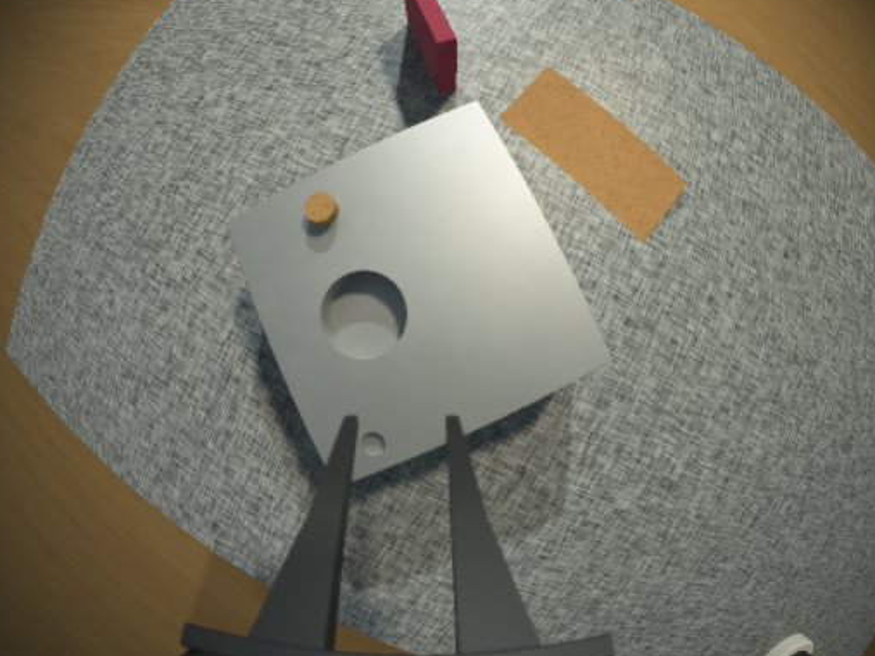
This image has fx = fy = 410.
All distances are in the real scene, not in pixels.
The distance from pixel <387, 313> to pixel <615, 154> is 19.0 centimetres.
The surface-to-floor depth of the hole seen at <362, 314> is 1.5 centimetres.
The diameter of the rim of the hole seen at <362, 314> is 4.2 centimetres.
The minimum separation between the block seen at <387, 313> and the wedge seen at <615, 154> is 3.4 centimetres.
